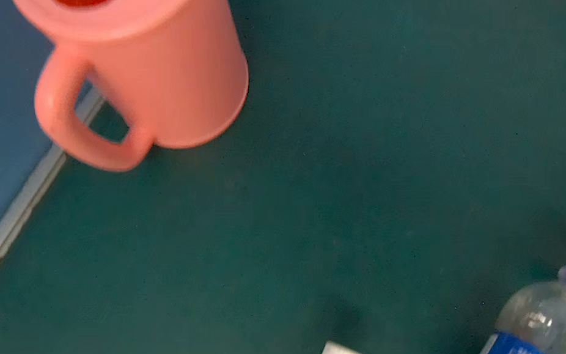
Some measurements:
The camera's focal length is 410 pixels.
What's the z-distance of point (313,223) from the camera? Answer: around 11.0 inches
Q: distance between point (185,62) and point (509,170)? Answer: around 8.8 inches
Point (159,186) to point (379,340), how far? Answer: around 7.0 inches
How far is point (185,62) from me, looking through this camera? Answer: around 8.8 inches
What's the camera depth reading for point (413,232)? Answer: around 10.7 inches
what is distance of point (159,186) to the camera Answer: around 11.6 inches
